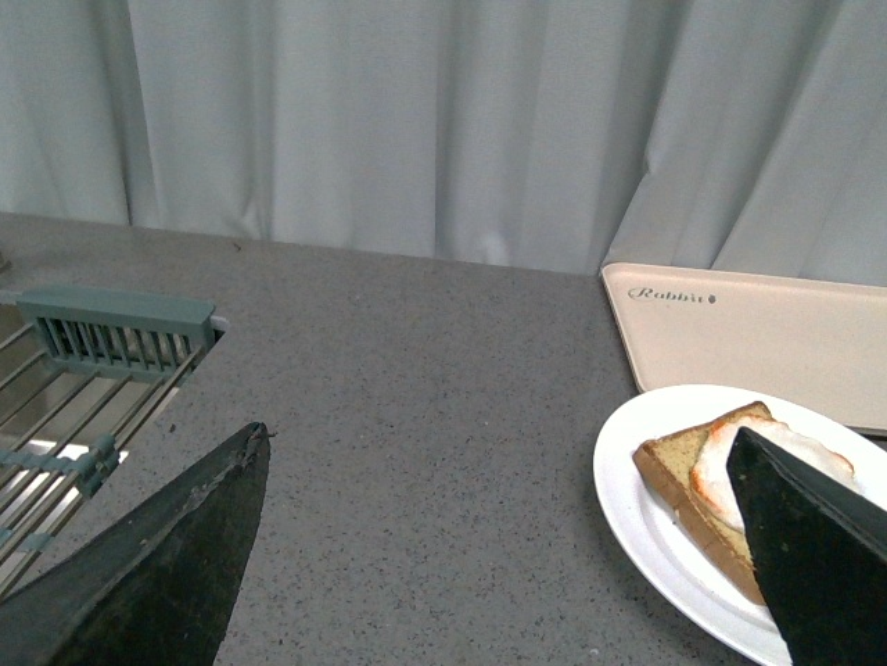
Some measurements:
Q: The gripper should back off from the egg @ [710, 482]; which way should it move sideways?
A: left
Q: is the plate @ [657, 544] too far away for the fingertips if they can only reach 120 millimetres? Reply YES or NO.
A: YES
